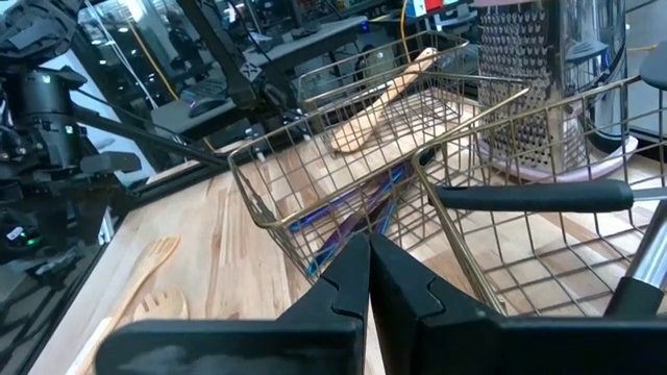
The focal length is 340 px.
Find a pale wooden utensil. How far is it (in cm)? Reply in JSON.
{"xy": [352, 134], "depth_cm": 65.1}
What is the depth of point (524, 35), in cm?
30.8
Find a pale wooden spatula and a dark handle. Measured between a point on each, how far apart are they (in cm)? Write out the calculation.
Pale wooden spatula: pixel (163, 305), depth ≈ 39.8 cm
Dark handle: pixel (602, 196), depth ≈ 19.6 cm
Difference in the image plane ≈ 38.9 cm
Depth difference = 39.8 - 19.6 = 20.2 cm
Straight-line distance = √(difference in the image plane² + depth difference²) = √(38.9² + 20.2²) = 43.8 cm
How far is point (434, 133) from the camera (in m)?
0.56
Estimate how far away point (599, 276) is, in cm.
26.3
